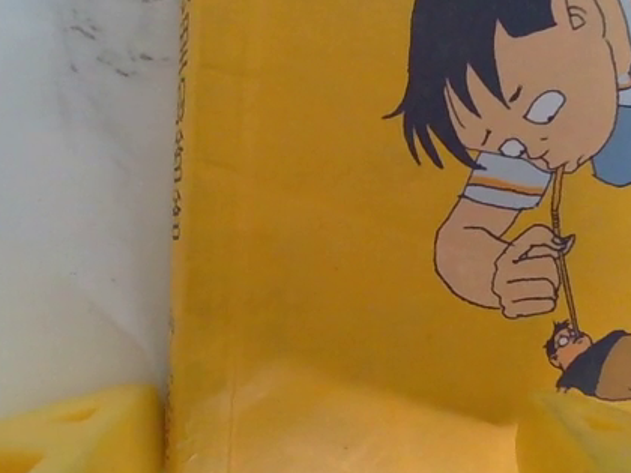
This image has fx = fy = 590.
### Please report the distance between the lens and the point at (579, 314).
9.4 centimetres

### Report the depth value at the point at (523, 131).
8.5 centimetres

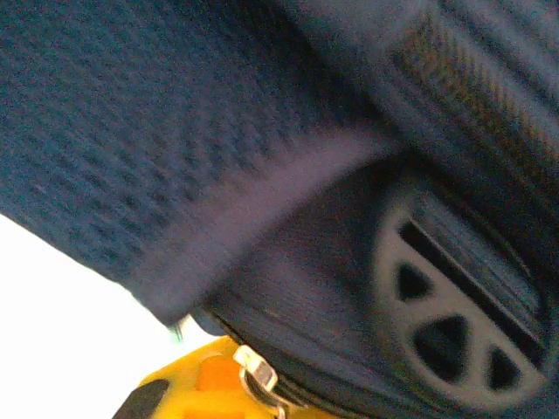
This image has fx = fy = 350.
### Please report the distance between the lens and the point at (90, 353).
16.5 centimetres

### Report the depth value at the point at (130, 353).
16.3 centimetres

